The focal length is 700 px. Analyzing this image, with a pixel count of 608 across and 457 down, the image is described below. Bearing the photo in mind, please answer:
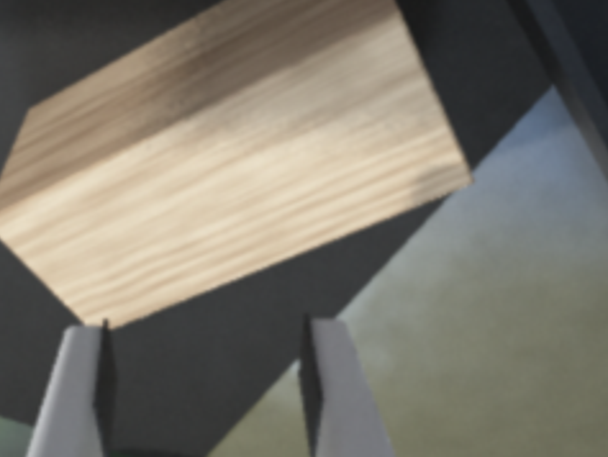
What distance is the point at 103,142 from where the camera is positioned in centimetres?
15.5

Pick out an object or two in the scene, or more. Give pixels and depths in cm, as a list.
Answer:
- block (229, 142): 14.9 cm

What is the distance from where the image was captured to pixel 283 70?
0.140 meters

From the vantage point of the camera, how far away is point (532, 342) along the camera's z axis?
285mm

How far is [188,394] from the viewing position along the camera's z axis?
29.0 centimetres

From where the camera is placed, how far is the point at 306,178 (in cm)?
15.7

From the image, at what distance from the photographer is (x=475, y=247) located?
9.85 inches
